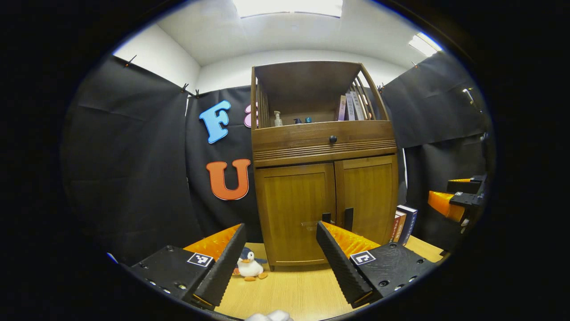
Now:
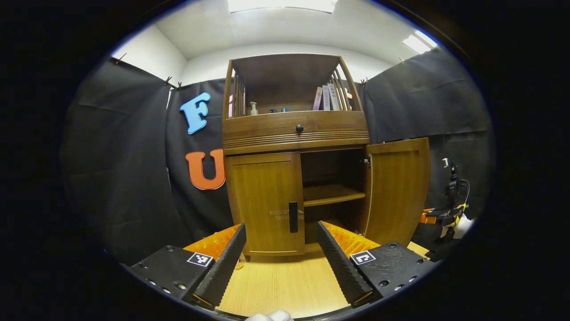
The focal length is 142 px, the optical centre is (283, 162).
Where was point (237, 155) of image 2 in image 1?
[269, 167]
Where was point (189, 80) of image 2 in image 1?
[207, 88]
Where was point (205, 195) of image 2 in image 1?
[227, 205]
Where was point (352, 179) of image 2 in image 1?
hidden
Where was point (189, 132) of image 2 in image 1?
[209, 141]
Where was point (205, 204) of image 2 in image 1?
[226, 214]
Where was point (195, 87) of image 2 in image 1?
[214, 95]
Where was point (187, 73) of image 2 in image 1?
[203, 81]
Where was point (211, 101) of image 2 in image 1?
[231, 110]
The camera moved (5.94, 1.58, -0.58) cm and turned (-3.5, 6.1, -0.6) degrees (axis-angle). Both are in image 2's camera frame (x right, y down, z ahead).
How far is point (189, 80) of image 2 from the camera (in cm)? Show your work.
In image 1: (207, 88)
Lens distortion: too large to triangulate
Depth ≈ 94.0 cm
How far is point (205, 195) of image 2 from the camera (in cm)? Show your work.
In image 1: (227, 205)
Lens distortion: too large to triangulate
Depth ≈ 82.1 cm
